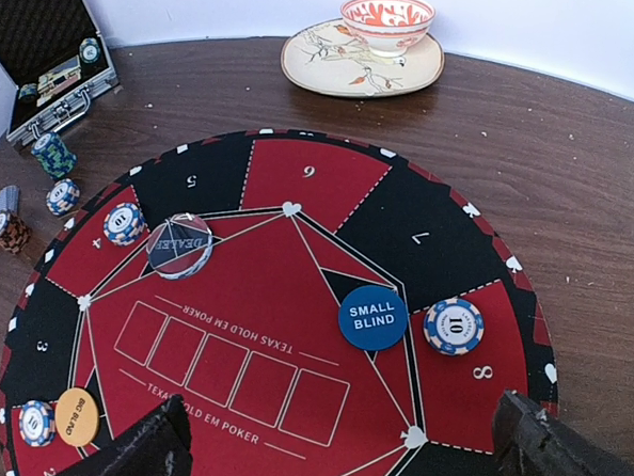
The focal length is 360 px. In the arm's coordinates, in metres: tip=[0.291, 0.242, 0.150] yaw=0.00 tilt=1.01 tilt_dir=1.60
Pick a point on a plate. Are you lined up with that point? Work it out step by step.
Plate: at (326, 61)
Going straight down, the gripper lands at: (358, 435)
Error right in the image ≈ -0.023 m
Error up in the image ≈ 0.402 m
Image right, in the arm's axes = (cos(yaw), sin(yaw)) = (cos(0.00), sin(0.00)) = (1.000, 0.000)
Image up, in the arm's axes = (-sin(yaw), cos(yaw)) = (0.000, 1.000)
Move = error right · image right + error up · image up = -0.023 · (1.000, 0.000) + 0.402 · (0.000, 1.000) = (-0.023, 0.402) m
New position = tip + move = (0.291, 0.242) + (-0.023, 0.402) = (0.268, 0.644) m
Length of the move = √((-0.023)² + 0.402²) = 0.403 m
Lined up (within 0.02 m)? 0.403 ≥ 0.02, so no
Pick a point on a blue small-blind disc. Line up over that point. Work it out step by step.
Blue small-blind disc: at (373, 314)
Going straight down, the gripper lands at: (358, 435)
Error right in the image ≈ 0.012 m
Error up in the image ≈ 0.083 m
Image right, in the arm's axes = (cos(yaw), sin(yaw)) = (cos(0.00), sin(0.00)) = (1.000, 0.000)
Image up, in the arm's axes = (-sin(yaw), cos(yaw)) = (0.000, 1.000)
Move = error right · image right + error up · image up = 0.012 · (1.000, 0.000) + 0.083 · (0.000, 1.000) = (0.012, 0.083) m
New position = tip + move = (0.291, 0.242) + (0.012, 0.083) = (0.303, 0.325) m
Length of the move = √(0.012² + 0.083²) = 0.084 m
Lined up before moving (within 0.02 m)? 0.084 ≥ 0.02, so no
